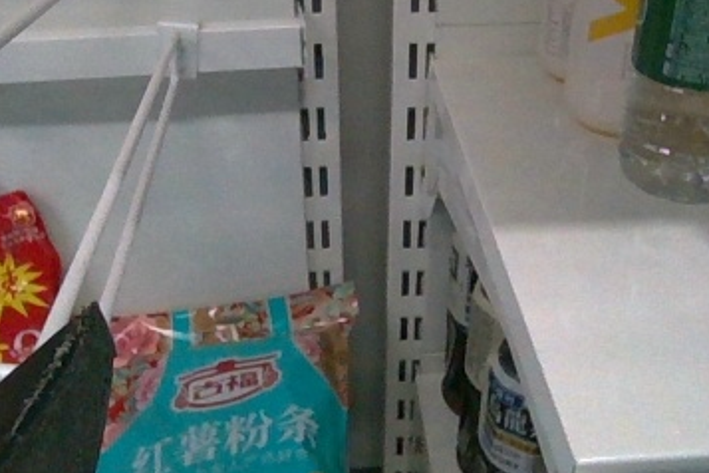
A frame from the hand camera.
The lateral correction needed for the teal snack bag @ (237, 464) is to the left.
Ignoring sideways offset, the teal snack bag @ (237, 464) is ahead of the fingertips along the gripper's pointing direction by 255mm.
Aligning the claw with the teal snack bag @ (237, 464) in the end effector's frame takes 86mm to the left and 342mm down.
